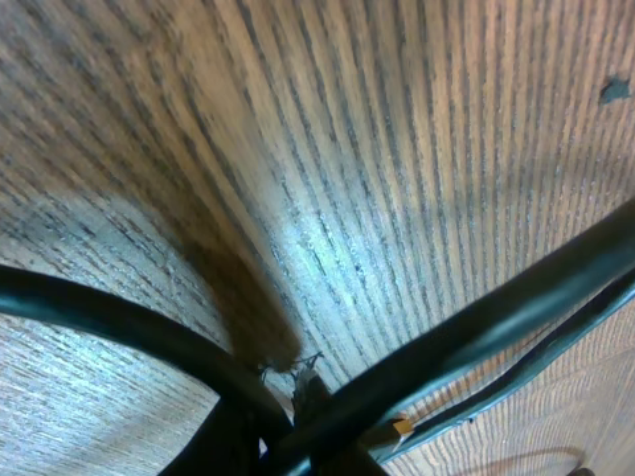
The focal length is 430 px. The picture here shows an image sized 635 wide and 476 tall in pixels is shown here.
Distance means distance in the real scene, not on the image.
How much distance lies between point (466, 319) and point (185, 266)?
42 mm

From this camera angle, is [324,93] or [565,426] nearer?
[324,93]

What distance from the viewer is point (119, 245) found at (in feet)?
0.199

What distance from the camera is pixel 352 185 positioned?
0.068 m

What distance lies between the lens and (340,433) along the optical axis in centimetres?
6.4

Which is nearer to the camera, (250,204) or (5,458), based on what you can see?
(250,204)

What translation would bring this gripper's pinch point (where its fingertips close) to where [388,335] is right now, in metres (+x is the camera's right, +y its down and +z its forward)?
(0.026, -0.011, 0.007)

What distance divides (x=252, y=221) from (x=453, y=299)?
0.056m

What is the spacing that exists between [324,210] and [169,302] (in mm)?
31

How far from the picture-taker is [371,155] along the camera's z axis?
0.214ft

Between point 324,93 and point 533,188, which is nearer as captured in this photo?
point 324,93

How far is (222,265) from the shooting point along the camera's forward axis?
0.070 meters

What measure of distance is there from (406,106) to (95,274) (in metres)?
0.052

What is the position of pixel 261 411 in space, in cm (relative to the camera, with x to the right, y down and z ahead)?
(-1.0, 3.1, 7.7)

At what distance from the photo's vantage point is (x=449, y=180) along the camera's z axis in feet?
0.243

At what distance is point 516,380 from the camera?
13.6 centimetres

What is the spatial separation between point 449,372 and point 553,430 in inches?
7.51

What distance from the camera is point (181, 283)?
0.070 meters

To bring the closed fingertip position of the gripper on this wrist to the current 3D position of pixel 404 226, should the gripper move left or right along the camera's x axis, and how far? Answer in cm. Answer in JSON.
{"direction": "right", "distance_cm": 2.5}

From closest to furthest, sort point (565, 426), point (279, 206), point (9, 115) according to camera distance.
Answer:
point (9, 115) < point (279, 206) < point (565, 426)

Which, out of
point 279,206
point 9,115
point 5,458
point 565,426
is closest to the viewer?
point 9,115

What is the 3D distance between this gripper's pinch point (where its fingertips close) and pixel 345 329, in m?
0.021

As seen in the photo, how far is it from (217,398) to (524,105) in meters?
0.084

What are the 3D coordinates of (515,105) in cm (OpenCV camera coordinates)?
(3.0, -2.0, 6.8)

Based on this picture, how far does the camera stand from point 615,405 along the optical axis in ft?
0.692

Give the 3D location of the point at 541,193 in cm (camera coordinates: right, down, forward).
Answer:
(4.3, -0.8, 8.6)

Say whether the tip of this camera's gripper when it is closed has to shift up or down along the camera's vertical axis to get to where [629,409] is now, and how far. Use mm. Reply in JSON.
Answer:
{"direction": "down", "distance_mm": 51}
